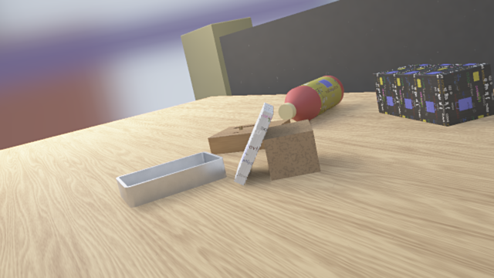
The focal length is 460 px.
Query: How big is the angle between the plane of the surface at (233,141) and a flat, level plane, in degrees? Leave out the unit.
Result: 90
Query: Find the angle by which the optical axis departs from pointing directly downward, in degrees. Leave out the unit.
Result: 79
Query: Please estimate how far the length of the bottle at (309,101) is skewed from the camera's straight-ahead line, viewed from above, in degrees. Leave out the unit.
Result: 34
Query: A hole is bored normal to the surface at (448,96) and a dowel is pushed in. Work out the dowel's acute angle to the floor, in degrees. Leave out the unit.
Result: 0
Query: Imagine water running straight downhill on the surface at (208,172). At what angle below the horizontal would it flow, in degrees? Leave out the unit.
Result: 90
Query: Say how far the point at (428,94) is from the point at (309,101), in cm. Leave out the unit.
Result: 24.9
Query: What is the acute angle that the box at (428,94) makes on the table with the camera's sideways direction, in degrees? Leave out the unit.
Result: 80
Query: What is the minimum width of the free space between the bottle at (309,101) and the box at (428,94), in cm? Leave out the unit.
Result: 10.8
